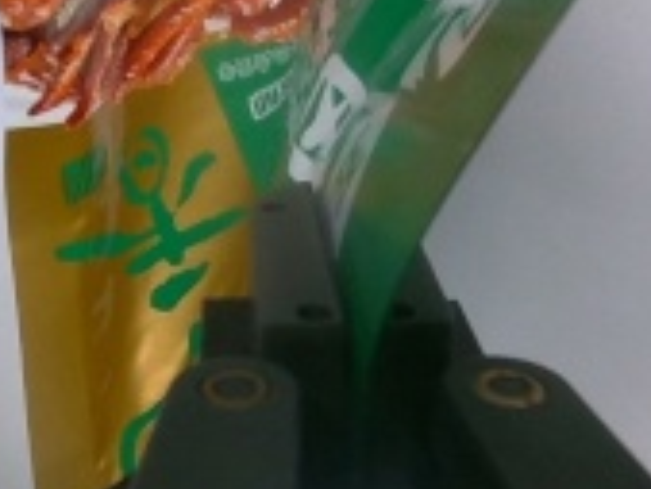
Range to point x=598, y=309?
Approx. 20 cm
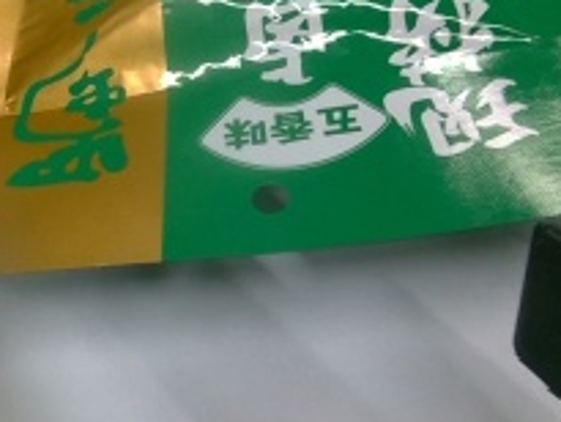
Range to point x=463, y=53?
Approx. 14 cm
